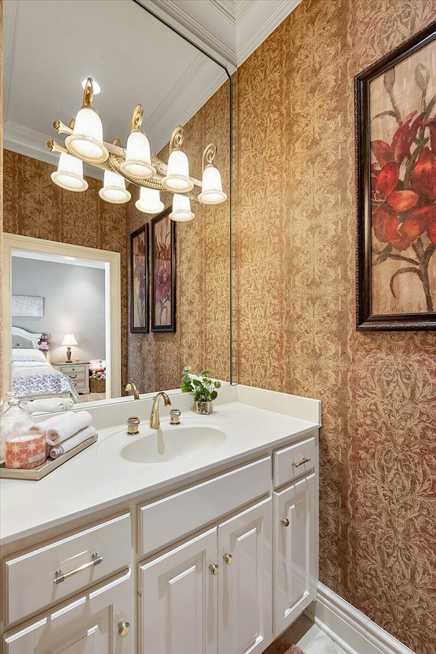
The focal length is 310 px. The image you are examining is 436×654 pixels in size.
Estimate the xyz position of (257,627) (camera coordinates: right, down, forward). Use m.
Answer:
(0.14, 1.07, 1.12)

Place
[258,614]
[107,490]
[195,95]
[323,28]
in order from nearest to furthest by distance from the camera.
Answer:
[107,490], [258,614], [323,28], [195,95]

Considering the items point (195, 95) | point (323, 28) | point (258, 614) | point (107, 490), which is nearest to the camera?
point (107, 490)

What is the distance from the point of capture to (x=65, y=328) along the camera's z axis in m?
1.18

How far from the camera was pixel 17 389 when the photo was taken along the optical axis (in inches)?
44.1

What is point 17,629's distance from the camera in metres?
0.66

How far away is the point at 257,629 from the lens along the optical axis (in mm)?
1122

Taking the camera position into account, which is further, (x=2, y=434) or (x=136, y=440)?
(x=136, y=440)

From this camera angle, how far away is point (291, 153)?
4.87 feet

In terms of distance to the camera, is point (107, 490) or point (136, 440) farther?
point (136, 440)

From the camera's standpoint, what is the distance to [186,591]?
91 centimetres

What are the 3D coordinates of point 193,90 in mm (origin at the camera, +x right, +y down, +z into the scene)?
(-128, -1218, 1619)

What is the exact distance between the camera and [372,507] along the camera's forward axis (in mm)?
1214

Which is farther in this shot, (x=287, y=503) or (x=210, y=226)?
(x=210, y=226)

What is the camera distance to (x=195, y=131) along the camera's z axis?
1.63 meters

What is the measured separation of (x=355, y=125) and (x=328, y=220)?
1.17ft

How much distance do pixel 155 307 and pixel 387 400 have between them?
104cm

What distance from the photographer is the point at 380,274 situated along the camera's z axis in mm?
1172

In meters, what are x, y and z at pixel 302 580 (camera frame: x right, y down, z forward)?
(0.35, 1.04, 1.29)

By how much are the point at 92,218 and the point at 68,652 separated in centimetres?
133

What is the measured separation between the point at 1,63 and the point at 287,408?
67.5 inches

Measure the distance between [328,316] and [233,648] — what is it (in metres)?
1.23

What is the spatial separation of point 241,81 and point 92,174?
43.5 inches
